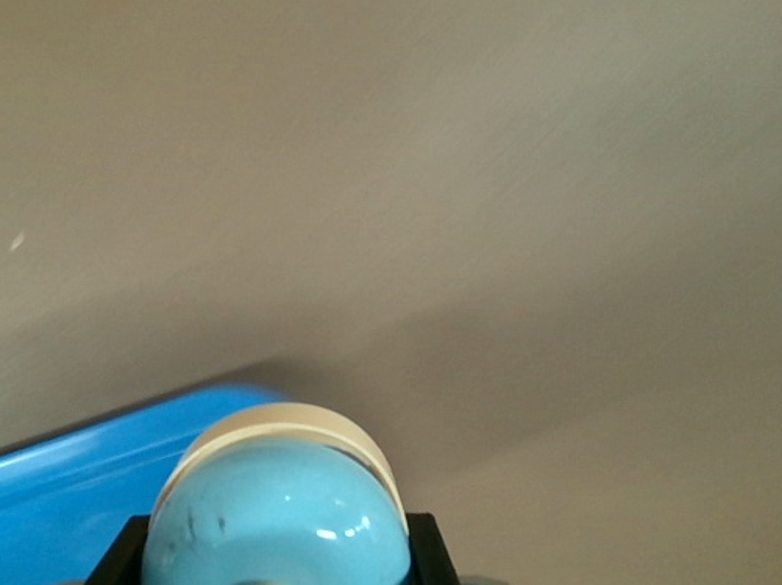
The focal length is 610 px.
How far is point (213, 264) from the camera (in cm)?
24.0
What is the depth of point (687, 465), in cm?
25.1
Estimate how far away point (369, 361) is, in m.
0.245
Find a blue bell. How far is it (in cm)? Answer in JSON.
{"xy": [280, 553], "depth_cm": 11.2}
